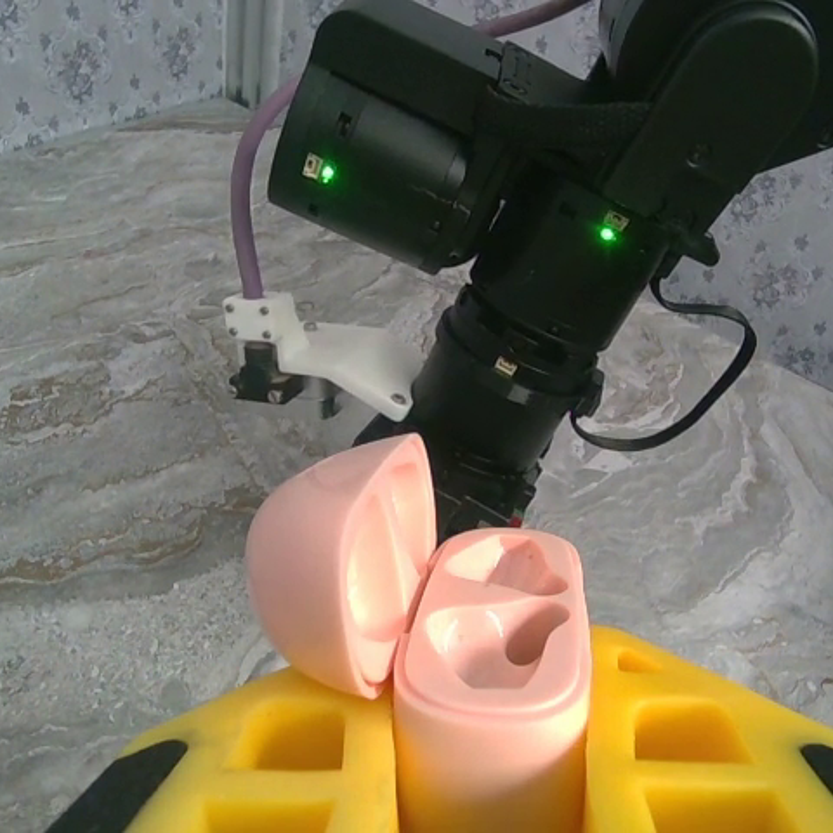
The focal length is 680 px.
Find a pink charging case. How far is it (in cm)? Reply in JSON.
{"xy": [474, 623], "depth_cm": 7.6}
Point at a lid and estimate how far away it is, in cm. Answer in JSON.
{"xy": [342, 538], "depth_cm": 6.5}
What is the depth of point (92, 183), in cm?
52.0
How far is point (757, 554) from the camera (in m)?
0.42
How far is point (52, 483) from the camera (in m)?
0.33
